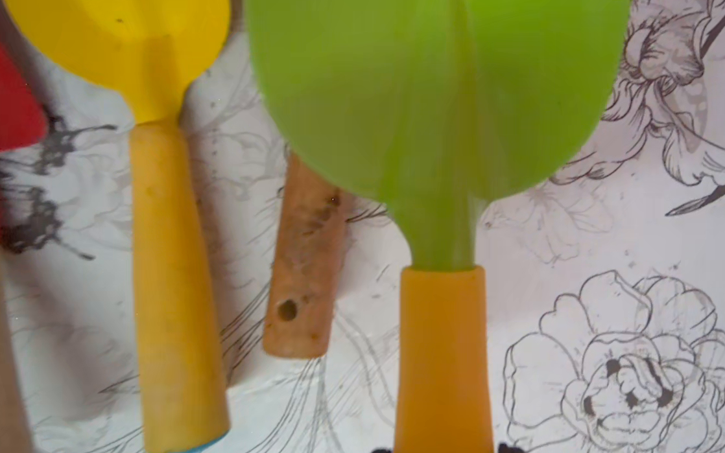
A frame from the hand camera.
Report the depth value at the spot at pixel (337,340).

Roughly 7.1 inches from the viewpoint.

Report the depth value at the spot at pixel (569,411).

Roughly 6.9 inches from the viewpoint.

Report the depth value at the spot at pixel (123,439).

Roughly 7.4 inches from the viewpoint.

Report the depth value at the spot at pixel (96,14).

Roughly 6.7 inches from the viewpoint.

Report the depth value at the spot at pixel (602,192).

Roughly 6.6 inches from the viewpoint.

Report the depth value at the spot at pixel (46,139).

Roughly 7.1 inches from the viewpoint.

